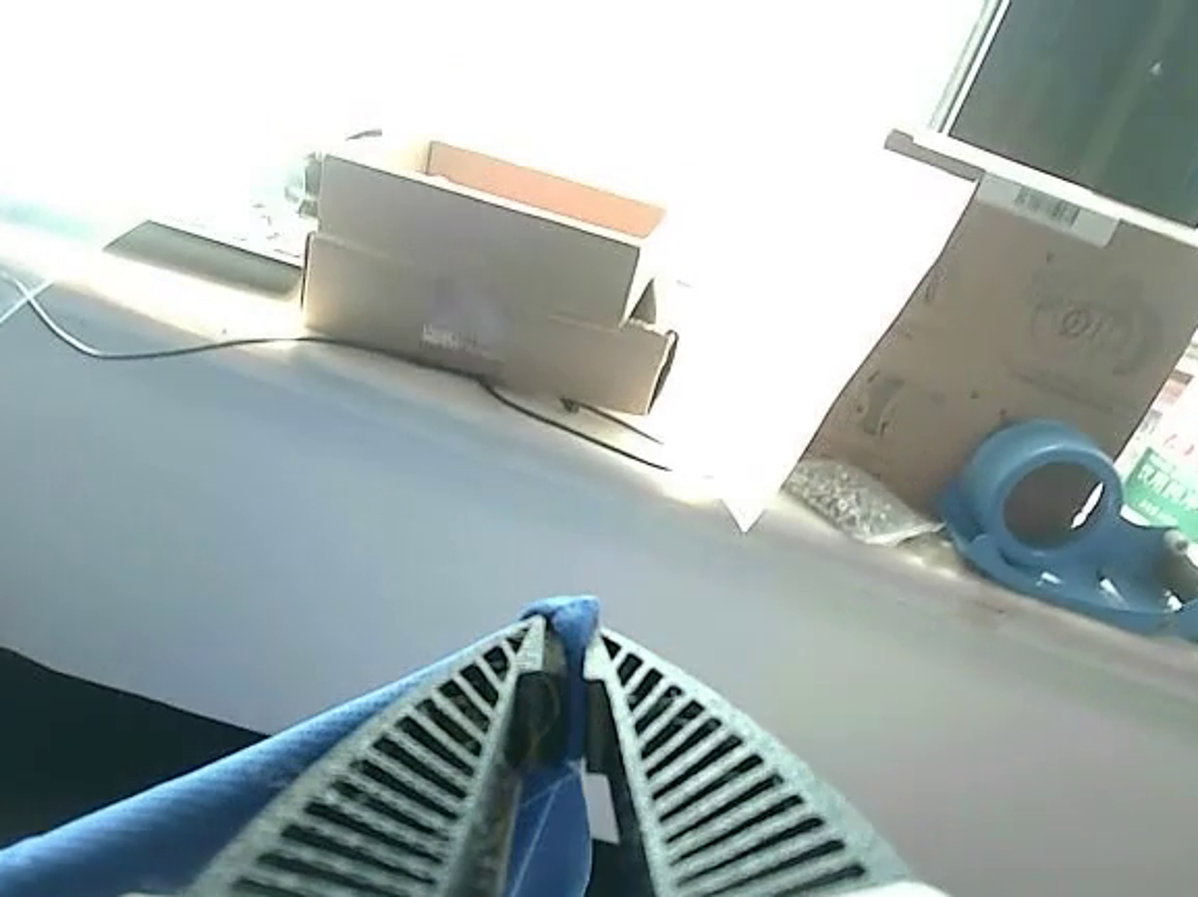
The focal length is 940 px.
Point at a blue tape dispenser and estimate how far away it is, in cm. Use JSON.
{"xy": [1120, 572], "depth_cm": 57.7}
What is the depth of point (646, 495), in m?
0.518
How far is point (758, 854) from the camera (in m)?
0.089
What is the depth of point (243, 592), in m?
0.577
